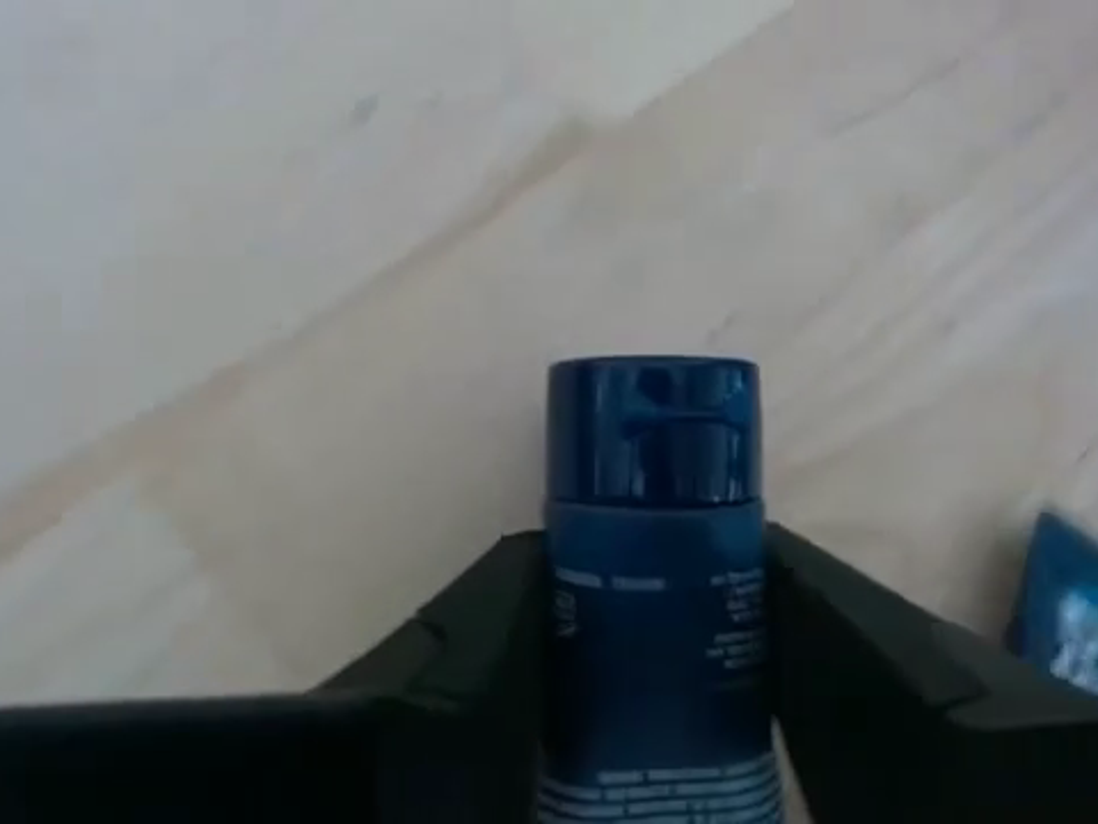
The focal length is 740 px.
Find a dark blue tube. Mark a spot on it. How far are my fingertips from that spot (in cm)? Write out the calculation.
Where the fingertips would meet: pixel (648, 551), depth: about 11.0 cm
Dark blue tube: pixel (657, 729), depth: about 8.4 cm
Forward = object depth - fingertip depth = 8.4 - 11.0 = -2.6 cm
Right of the fingertips: about -0.1 cm
Down from the fingertips: about 1.6 cm
Straight-line distance = sqrt(forward^2 + right^2 + down^2) = sqrt((-2.6)^2 + (-0.1)^2 + 1.6^2) = 3.1 cm
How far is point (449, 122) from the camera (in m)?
0.121
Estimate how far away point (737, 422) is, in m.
0.088
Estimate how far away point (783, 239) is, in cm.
12.7
